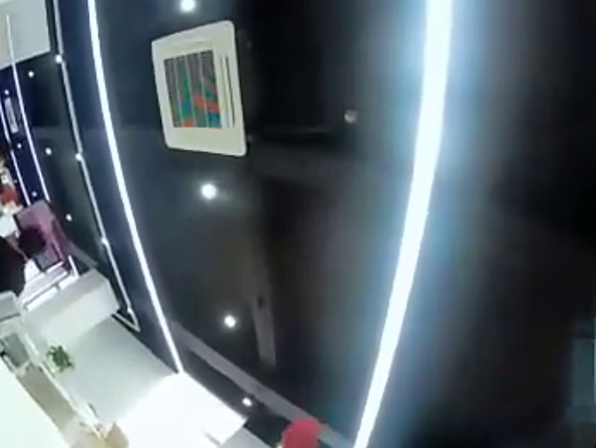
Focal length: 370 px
Query: Checking: how far is the point at (486, 45) from my camera right now, in meters?
Result: about 1.65 m
Query: What's the range from the camera to the point at (69, 364), in meters?
Result: about 3.77 m
Query: Which is further off, the point at (40, 285) or the point at (226, 193)?
Result: the point at (40, 285)
Query: Which is at a greater distance from the camera, the point at (479, 378) or the point at (271, 435)?
Result: the point at (271, 435)
